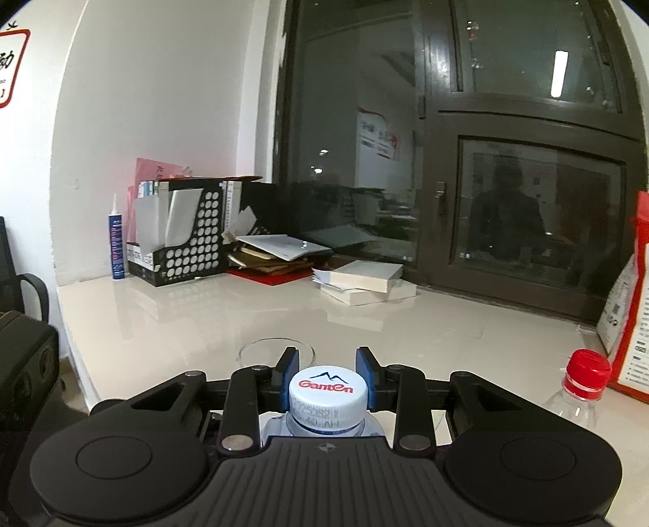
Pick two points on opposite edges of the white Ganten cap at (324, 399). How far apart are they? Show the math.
Physical size ≈ 2.5 cm
Opposite edges: (289, 399), (367, 399)
Size in the image = 367 − 289 = 78 px
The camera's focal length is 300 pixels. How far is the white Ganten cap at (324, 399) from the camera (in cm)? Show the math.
Distance = focal length × physical size ÷ size in the image = 300 × 2.5 ÷ 78 = 9.6 cm
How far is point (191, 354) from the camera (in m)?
0.466
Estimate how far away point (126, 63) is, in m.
0.673
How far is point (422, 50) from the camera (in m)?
0.749
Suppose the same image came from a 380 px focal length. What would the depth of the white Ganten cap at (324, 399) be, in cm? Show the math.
Distance = focal length × physical size ÷ size in the image = 380 × 2.5 ÷ 78 = 12.2 cm
